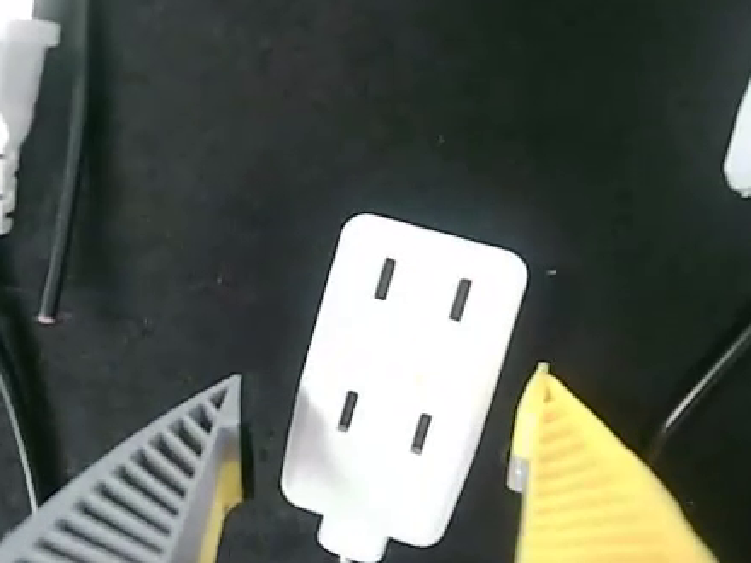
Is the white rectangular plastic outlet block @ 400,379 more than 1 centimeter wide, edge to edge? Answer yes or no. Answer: yes
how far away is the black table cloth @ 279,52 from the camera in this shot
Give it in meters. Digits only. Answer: 0.140
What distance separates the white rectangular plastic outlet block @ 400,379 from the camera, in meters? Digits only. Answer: 0.119
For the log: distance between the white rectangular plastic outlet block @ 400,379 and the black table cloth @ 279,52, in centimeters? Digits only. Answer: 6.3
